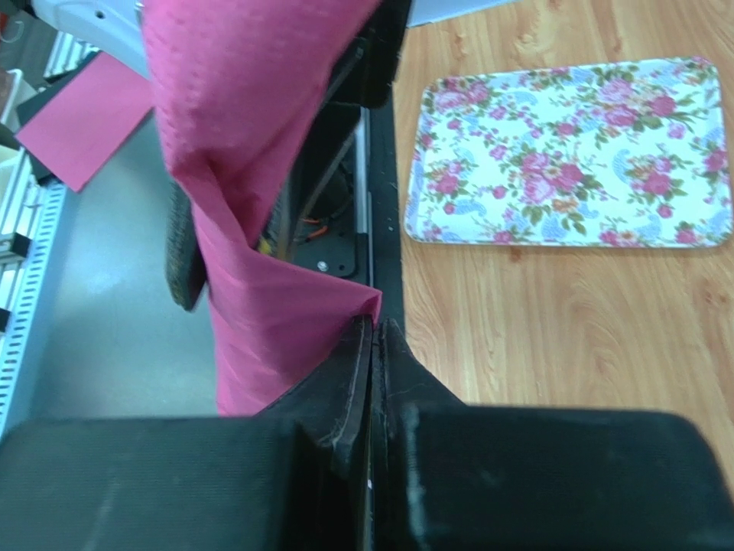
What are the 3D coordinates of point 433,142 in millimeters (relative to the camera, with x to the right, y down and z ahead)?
(76, -152, 564)

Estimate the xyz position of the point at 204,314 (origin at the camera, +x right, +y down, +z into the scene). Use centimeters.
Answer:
(-18.8, 4.5, 57.3)

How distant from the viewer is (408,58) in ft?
2.068

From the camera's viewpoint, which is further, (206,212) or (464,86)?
(464,86)

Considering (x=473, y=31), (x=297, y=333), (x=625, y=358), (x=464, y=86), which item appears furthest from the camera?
(x=473, y=31)

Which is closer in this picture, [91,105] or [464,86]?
[464,86]

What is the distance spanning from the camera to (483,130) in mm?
549

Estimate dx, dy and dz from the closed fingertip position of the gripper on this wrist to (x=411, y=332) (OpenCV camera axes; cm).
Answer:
(4.4, 4.0, 34.2)

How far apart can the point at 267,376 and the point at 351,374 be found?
0.038 metres

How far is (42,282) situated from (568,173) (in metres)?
0.681

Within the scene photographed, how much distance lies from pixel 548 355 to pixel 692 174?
0.732ft

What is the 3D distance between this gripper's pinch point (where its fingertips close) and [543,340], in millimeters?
344

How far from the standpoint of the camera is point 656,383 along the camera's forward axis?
1.339ft

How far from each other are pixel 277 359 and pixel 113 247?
24.65 inches

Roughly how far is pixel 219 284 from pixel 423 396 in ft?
0.163

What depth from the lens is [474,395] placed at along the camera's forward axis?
0.450m

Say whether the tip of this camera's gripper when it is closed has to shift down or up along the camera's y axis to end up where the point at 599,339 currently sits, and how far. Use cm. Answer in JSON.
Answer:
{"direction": "down", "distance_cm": 4.0}

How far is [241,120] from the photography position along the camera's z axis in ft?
0.274

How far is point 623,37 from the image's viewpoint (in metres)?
0.544

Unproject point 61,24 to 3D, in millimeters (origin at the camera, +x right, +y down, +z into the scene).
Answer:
(-237, -194, 380)

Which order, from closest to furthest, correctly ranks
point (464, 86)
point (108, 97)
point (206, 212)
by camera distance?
point (206, 212), point (464, 86), point (108, 97)

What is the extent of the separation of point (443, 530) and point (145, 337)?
2.036 feet

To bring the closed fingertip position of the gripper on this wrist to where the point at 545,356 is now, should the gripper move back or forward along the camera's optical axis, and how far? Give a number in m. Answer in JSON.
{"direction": "forward", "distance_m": 0.294}

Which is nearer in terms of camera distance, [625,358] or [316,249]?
[625,358]

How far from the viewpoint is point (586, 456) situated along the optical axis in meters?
0.032

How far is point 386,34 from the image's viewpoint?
143mm

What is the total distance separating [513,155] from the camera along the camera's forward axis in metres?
0.526
